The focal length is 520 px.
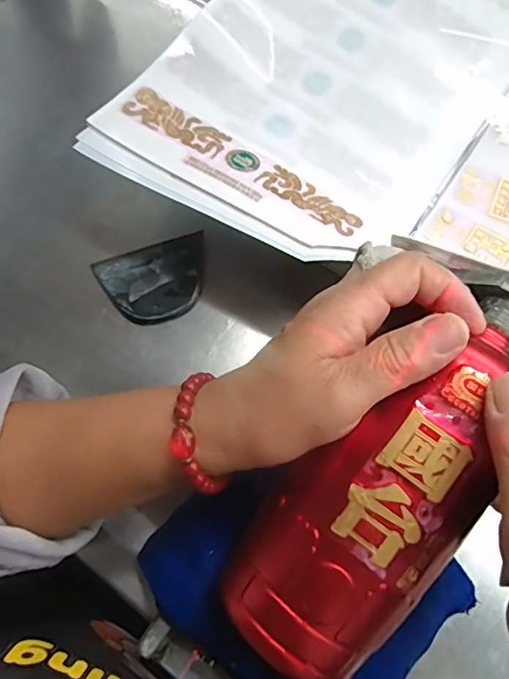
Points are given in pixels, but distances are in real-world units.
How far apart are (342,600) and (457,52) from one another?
380mm

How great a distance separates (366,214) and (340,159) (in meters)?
0.05

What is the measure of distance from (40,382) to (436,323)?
8.58 inches

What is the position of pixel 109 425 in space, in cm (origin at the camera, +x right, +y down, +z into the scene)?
(-6.5, 3.9, 23.5)

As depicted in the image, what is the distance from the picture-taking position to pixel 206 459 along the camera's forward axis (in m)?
0.23

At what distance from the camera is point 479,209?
34.8 cm

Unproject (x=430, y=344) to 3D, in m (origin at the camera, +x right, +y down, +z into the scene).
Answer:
(0.069, 0.002, 0.205)

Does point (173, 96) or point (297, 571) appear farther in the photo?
point (173, 96)

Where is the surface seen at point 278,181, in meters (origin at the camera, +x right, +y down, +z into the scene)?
(0.016, -0.101, 0.333)

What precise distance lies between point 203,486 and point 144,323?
0.555 feet

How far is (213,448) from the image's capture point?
8.78 inches

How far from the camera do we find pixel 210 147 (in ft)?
1.11

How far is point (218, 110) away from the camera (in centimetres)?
35.9

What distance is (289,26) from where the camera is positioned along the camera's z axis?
0.39 m

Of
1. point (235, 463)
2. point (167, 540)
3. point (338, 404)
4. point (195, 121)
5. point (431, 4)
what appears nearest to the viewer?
point (338, 404)

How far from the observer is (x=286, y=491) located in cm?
23.8

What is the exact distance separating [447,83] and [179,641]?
410mm

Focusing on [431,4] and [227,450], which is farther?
[431,4]

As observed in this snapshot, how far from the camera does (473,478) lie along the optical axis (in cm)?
21.4

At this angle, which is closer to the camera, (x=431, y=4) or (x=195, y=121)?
(x=195, y=121)

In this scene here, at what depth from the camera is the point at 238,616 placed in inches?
9.26

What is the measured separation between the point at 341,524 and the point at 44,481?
0.14 metres

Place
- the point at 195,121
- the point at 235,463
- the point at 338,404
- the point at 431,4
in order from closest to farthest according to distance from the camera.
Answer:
the point at 338,404 < the point at 235,463 < the point at 195,121 < the point at 431,4
